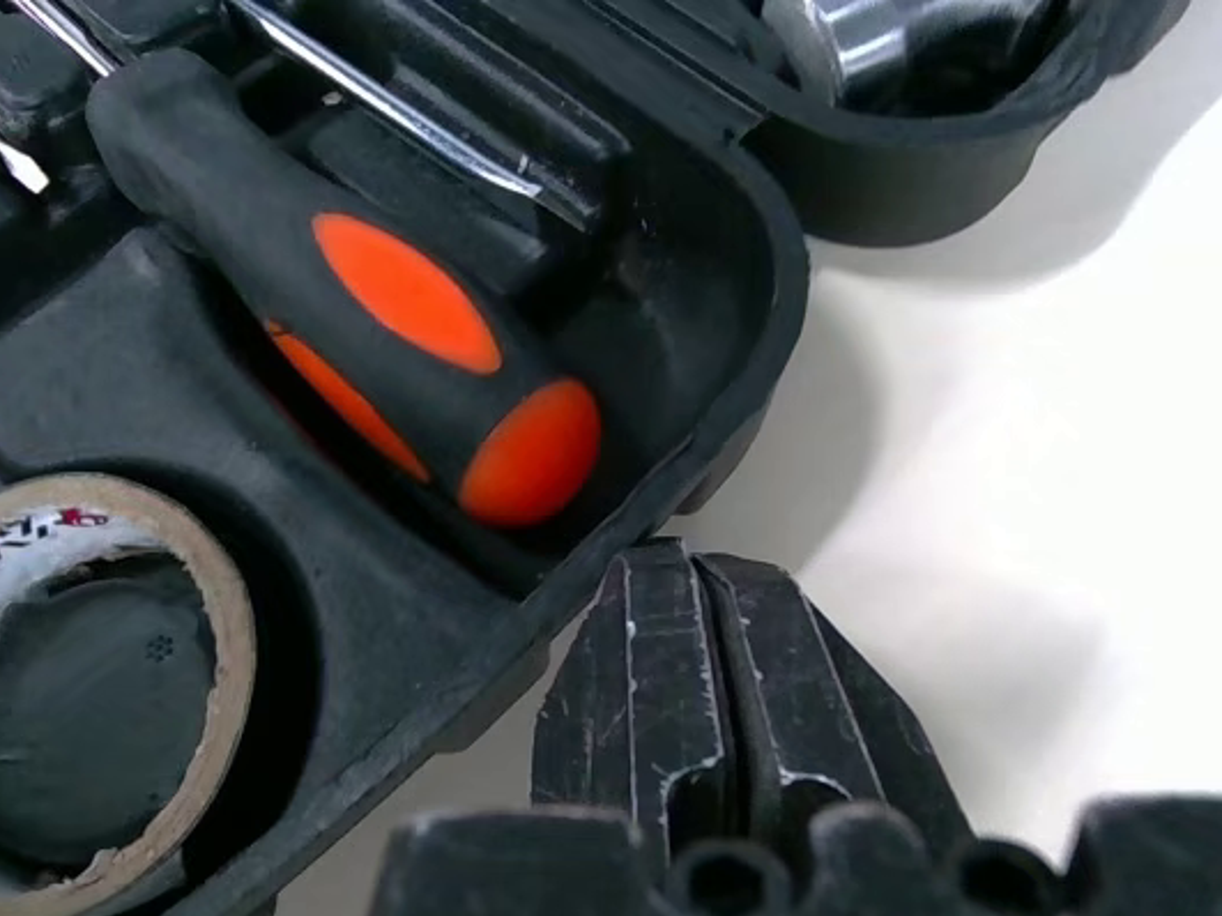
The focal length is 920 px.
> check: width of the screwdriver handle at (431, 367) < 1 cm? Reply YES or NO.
NO
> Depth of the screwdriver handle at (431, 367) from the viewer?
around 12.0 cm
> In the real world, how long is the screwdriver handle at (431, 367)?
around 9.4 cm
